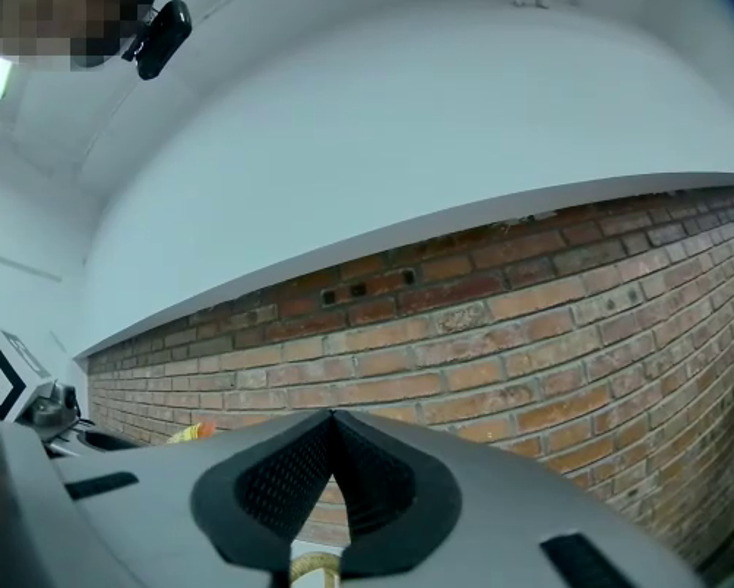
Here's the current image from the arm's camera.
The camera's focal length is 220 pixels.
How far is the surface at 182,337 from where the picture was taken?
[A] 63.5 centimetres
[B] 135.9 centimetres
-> [A] 63.5 centimetres
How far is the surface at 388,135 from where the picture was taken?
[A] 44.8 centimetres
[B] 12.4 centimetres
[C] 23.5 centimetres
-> [A] 44.8 centimetres
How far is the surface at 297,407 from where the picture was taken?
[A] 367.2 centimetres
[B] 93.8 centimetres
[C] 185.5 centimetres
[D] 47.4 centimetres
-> [D] 47.4 centimetres
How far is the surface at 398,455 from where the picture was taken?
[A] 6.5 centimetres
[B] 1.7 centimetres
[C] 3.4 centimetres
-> [A] 6.5 centimetres
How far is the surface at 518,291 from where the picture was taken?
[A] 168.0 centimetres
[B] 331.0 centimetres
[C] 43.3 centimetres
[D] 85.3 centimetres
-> [C] 43.3 centimetres
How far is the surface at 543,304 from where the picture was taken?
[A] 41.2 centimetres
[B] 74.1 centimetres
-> [A] 41.2 centimetres
